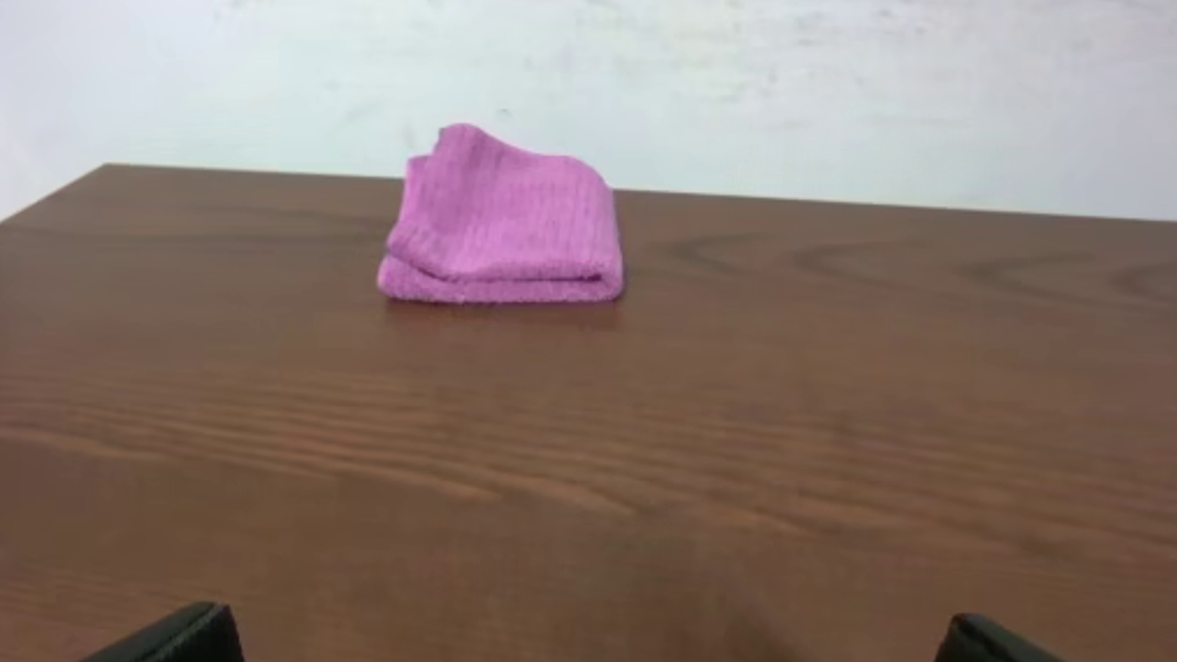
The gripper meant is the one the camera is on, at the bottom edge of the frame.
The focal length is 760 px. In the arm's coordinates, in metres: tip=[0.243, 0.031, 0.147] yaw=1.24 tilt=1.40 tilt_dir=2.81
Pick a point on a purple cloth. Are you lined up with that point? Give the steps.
Purple cloth: at (507, 226)
Going straight down, the gripper lands: below the picture
Error right in the picture ≈ -0.050 m
Error up in the picture ≈ 0.394 m
Picture right, in the arm's axes = (cos(yaw), sin(yaw)) = (cos(1.24), sin(1.24)) = (0.325, 0.946)
Picture up, in the arm's axes = (-sin(yaw), cos(yaw)) = (-0.946, 0.325)
Move = error right × picture right + error up × picture up = -0.050 × (0.325, 0.946) + 0.394 × (-0.946, 0.325) = (-0.389, 0.081) m
Goal = tip + move = (0.243, 0.031) + (-0.389, 0.081) = (-0.146, 0.112) m
Distance to move = √((-0.389)² + 0.081²) = 0.397 m
Lined up (within 0.02 m)? 0.397 ≥ 0.02, so no
